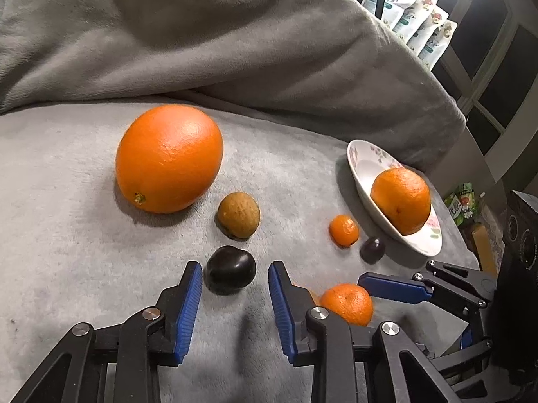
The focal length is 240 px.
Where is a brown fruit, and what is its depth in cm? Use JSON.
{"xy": [239, 212], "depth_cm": 15.0}
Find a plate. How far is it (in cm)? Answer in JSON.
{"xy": [367, 158], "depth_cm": 29.0}
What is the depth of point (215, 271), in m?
0.123
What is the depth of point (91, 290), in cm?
10.3
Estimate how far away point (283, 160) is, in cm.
23.6
